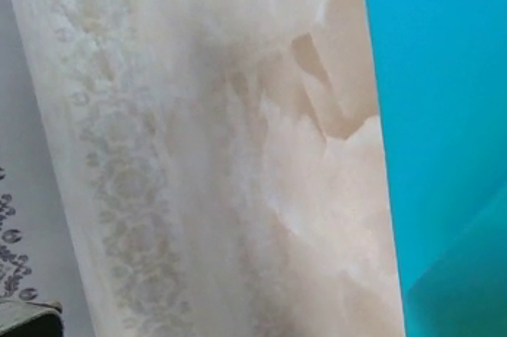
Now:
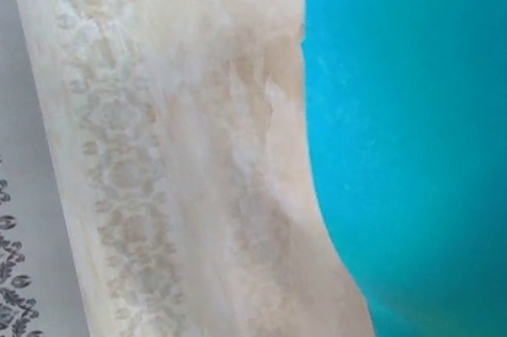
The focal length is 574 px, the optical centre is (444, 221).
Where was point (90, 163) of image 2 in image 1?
[93, 174]
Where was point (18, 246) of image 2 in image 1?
[24, 259]
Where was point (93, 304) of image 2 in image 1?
[100, 314]
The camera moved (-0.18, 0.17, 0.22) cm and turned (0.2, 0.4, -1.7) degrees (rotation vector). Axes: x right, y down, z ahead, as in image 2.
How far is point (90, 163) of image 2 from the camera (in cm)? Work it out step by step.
In image 1: (93, 174)
Lens distortion: too large to triangulate
Depth by eye ~ 34.0 cm
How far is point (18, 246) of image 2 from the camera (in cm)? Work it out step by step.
In image 1: (24, 259)
Lens distortion: too large to triangulate
Depth by eye ~ 53.2 cm
